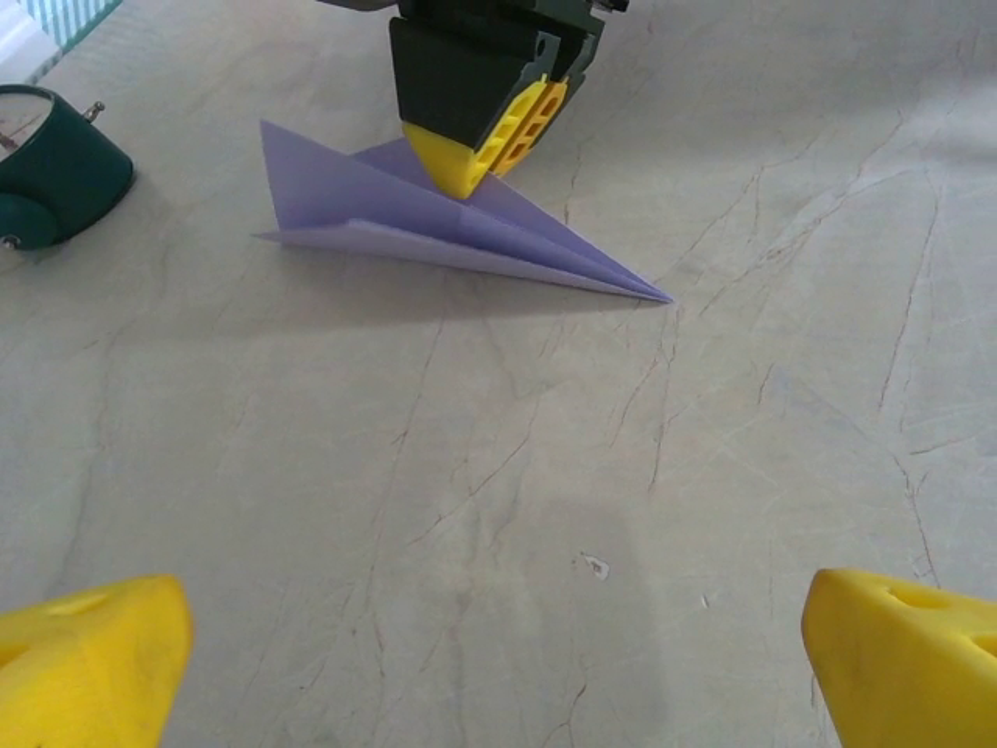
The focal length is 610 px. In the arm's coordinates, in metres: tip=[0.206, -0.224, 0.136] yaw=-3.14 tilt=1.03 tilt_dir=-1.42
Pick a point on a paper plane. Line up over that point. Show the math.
Paper plane: pixel (371, 201)
Spot straight below the gripper: (582, 681)
Gap right in the picture ≈ -0.076 m
Gap up in the picture ≈ 0.194 m
Picture right, in the arm's axes = (cos(yaw), sin(yaw)) = (cos(-3.14), sin(-3.14)) = (-1.000, -0.002)
Picture up, in the arm's axes = (-sin(yaw), cos(yaw)) = (0.002, -1.000)
Move = gap right · picture right + gap up · picture up = -0.076 · (-1.000, -0.002) + 0.194 · (0.002, -1.000) = (0.076, -0.194) m
Target = tip + move = (0.206, -0.224) + (0.076, -0.194) = (0.282, -0.418) m
Length of the move = √(0.076² + (-0.194)²) = 0.208 m
Lined up before moving (within 0.02 m)? 0.208 ≥ 0.02, so no
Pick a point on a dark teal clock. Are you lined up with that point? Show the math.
Dark teal clock: pixel (64, 175)
Spot straight below the gripper: (582, 681)
Gap right in the picture ≈ -0.266 m
Gap up in the picture ≈ 0.258 m
Picture right, in the arm's axes = (cos(yaw), sin(yaw)) = (cos(-3.14), sin(-3.14)) = (-1.000, -0.002)
Picture up, in the arm's axes = (-sin(yaw), cos(yaw)) = (0.002, -1.000)
Move = gap right · picture right + gap up · picture up = -0.266 · (-1.000, -0.002) + 0.258 · (0.002, -1.000) = (0.267, -0.257) m
Target = tip + move = (0.206, -0.224) + (0.267, -0.257) = (0.473, -0.481) m
Length of the move = √(0.267² + (-0.257)²) = 0.371 m
Lined up (within 0.02 m)? 0.371 ≥ 0.02, so no
